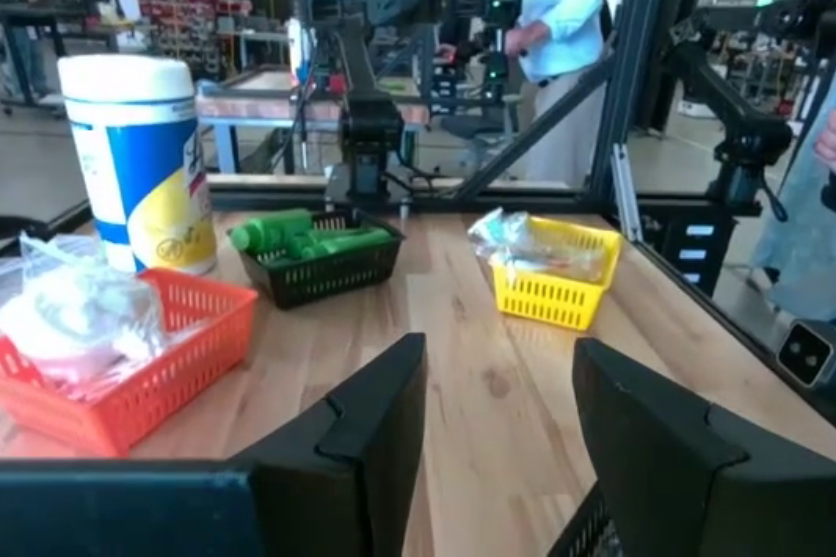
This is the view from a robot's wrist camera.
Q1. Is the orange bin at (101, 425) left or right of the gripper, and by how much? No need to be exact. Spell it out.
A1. left by two hundred twenty-one millimetres

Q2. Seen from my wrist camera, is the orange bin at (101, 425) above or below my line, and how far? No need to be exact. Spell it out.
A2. down by one hundred twenty-eight millimetres

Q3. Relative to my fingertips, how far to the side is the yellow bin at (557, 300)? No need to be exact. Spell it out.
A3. right by eighty-four millimetres

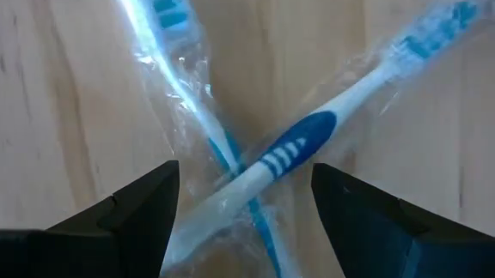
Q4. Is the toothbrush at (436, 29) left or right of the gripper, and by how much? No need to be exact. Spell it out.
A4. right by eighty millimetres

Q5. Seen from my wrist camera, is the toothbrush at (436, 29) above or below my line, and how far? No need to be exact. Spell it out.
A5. up by fifty-six millimetres

